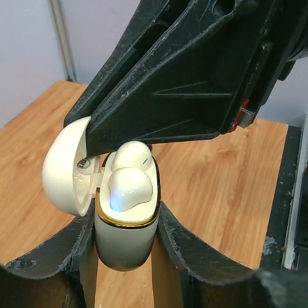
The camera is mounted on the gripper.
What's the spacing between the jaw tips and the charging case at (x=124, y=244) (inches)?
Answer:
2.0
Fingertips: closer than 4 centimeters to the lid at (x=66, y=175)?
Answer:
nope
